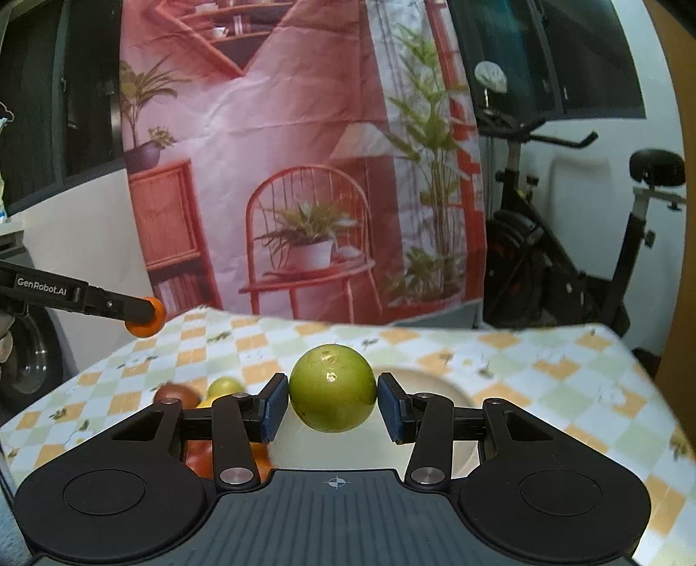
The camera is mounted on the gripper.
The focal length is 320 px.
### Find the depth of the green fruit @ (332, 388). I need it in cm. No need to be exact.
approximately 13 cm

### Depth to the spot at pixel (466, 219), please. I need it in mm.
approximately 1162 mm

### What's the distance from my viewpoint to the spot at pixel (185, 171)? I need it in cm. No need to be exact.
approximately 84 cm

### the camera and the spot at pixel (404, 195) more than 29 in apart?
yes

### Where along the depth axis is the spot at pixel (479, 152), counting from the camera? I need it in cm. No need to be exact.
approximately 109 cm

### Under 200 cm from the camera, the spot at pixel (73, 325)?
yes

